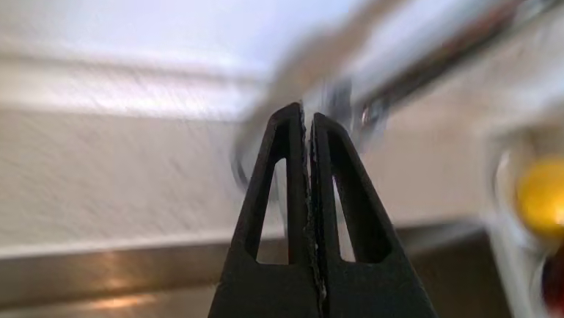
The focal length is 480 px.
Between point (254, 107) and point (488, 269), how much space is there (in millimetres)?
299

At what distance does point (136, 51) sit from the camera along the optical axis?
270mm

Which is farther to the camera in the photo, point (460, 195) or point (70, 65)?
point (460, 195)

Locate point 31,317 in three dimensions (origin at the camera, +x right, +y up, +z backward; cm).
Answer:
(-22.8, -14.4, -42.4)

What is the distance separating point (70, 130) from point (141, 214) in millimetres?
70

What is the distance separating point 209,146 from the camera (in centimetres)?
34.4

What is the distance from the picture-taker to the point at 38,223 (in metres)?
0.266

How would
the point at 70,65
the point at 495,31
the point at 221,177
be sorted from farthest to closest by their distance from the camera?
1. the point at 221,177
2. the point at 70,65
3. the point at 495,31

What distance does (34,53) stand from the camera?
0.250m

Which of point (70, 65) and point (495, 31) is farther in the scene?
point (70, 65)

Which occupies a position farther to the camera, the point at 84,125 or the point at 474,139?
the point at 474,139

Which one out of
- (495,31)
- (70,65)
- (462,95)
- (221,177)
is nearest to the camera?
(495,31)

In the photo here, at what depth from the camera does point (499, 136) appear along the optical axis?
20.98 inches

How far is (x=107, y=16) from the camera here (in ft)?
0.779

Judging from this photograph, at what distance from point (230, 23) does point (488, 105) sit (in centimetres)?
31.3

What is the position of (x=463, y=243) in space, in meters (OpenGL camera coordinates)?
(0.187, -0.087, -0.507)

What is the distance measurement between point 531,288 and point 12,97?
46.7 cm

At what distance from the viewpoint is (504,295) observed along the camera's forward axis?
47.5 cm

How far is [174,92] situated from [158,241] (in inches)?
3.88

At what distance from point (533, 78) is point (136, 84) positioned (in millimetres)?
346

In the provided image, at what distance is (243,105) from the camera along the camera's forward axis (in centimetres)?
35.2

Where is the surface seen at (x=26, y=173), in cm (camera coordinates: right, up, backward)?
(-15.1, -0.9, -27.2)

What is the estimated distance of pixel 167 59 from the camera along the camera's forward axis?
285 mm
